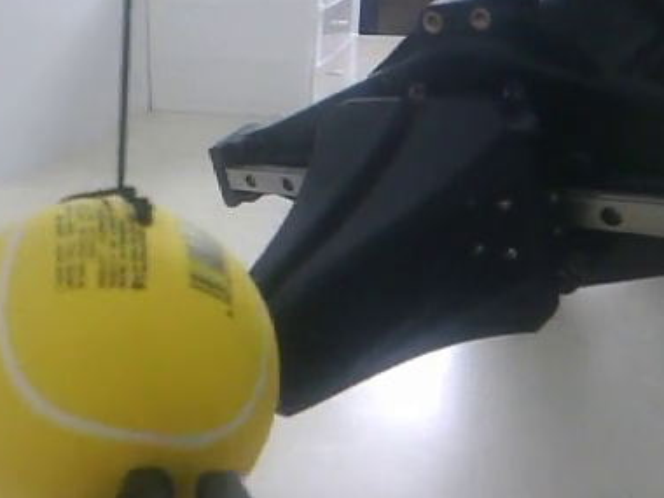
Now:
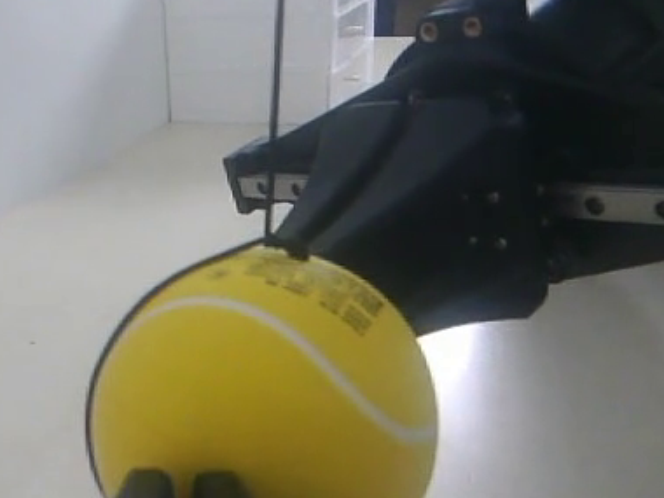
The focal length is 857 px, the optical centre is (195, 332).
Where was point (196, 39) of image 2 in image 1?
[179, 27]
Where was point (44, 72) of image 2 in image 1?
[22, 53]
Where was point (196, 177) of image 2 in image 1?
[178, 167]
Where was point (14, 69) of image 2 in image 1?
out of view
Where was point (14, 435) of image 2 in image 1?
out of view
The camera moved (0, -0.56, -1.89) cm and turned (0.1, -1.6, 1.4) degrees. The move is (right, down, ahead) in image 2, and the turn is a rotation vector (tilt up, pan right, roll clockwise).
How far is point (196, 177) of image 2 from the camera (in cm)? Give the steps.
In image 1: (178, 167)
Lens distortion: small
With the camera's turn undone = (178, 167) rotated by (-0.1, 1.6, -1.4) degrees = (198, 169)
Disparity in y = 169 − 177 = -8 px, too small to triangulate
Depth by eye ≈ 96.5 cm
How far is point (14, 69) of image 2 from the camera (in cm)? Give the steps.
In image 1: out of view, so can't triangulate
Depth by eye ≈ 83.6 cm
